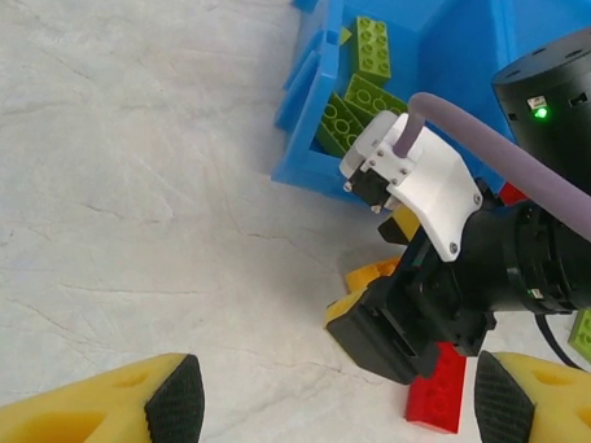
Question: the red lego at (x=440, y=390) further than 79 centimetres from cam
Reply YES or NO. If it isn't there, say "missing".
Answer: NO

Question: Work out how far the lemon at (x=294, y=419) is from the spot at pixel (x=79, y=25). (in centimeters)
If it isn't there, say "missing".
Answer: missing

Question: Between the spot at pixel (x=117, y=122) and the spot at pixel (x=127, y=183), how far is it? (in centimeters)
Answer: 4.8

